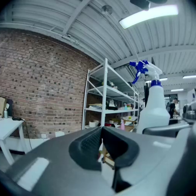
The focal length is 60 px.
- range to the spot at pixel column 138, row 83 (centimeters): 323.0
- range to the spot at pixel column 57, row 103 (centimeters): 94.7
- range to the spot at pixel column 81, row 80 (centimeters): 129.5
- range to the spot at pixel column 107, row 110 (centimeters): 89.5
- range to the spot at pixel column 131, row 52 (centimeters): 154.2
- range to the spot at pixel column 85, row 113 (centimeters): 129.5
